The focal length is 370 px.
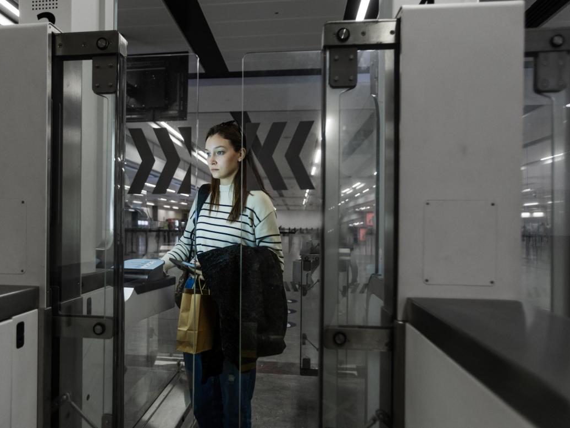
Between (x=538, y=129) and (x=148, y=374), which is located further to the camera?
(x=148, y=374)

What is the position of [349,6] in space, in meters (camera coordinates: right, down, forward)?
(0.60, -1.95, 3.56)

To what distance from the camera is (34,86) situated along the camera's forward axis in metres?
1.18

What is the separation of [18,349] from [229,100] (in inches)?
204

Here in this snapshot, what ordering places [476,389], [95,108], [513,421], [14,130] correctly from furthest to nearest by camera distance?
[95,108]
[14,130]
[476,389]
[513,421]

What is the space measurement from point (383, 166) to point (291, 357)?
2658 millimetres

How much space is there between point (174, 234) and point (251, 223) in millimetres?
2245

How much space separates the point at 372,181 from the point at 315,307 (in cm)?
86

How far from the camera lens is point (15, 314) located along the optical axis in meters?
1.08

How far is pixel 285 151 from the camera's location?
1770 mm

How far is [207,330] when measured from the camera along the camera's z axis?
1942mm

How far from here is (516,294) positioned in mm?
1072

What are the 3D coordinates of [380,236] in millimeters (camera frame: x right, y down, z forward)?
(328, 77, 1315)

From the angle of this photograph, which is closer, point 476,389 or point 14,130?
point 476,389

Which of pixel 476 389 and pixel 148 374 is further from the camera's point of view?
pixel 148 374

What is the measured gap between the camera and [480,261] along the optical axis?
108cm

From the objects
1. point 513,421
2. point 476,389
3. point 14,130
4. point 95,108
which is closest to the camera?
point 513,421

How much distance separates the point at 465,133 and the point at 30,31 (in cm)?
141

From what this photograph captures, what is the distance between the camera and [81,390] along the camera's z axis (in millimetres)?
1398

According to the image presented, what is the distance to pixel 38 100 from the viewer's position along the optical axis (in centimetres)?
118

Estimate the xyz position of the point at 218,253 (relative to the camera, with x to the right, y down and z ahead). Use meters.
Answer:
(-0.34, 0.20, 1.90)

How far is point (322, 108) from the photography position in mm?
1218

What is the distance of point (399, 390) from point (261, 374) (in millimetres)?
2002
